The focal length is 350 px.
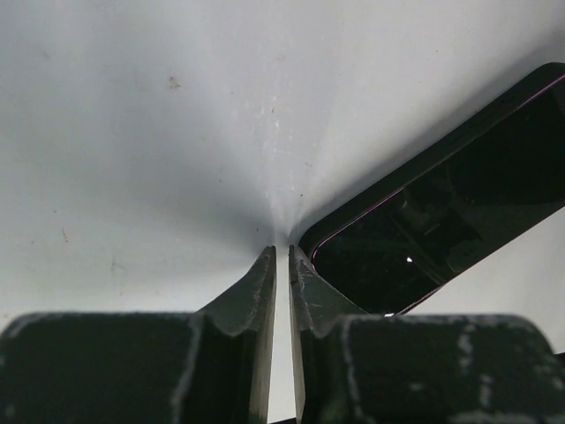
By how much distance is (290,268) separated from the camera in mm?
131

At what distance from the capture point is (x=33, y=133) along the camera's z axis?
0.098 meters

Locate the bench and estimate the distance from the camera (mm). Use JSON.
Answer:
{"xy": [177, 132], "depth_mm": 112}

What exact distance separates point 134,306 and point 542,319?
0.315m

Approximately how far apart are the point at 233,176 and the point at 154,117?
0.033 m

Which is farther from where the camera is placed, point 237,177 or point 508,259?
point 508,259

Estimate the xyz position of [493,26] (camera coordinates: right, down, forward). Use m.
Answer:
(0.085, -0.073, 0.135)

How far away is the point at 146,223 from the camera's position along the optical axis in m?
0.122

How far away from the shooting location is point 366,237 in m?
0.147

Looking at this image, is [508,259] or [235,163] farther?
[508,259]

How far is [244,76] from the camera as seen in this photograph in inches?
4.40

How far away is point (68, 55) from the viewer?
9.3 cm

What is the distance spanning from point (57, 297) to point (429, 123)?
16.2cm

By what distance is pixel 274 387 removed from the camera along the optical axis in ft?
0.624

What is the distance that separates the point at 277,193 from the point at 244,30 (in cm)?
5.8

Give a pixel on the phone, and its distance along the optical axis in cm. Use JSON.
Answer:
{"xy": [450, 208], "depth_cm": 15.3}

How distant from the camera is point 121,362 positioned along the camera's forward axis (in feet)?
0.098

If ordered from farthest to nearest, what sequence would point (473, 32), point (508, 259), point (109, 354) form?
point (508, 259), point (473, 32), point (109, 354)

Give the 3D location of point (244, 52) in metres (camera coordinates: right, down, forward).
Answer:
(-0.012, -0.050, 0.108)
